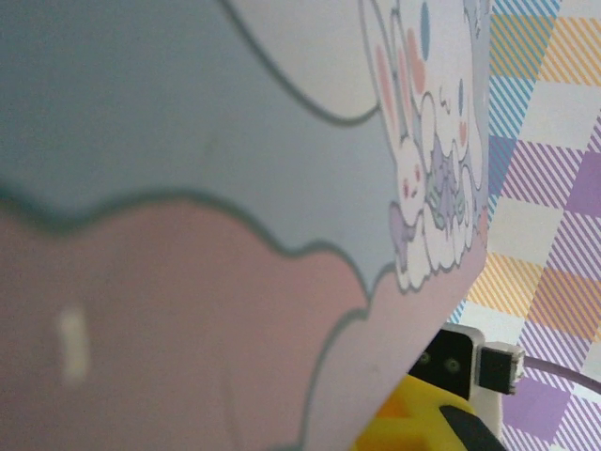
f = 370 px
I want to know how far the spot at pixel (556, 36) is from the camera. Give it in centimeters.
About 52.6 cm from the camera.
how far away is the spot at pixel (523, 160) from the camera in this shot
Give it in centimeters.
Roughly 55.4 cm from the viewpoint.
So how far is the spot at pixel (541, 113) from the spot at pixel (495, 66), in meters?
Best guess: 0.099 m.
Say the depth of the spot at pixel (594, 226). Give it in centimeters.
It's 52.3 cm away.
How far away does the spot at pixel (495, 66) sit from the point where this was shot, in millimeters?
That's 560 mm.
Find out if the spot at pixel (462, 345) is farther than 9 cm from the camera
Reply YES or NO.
YES
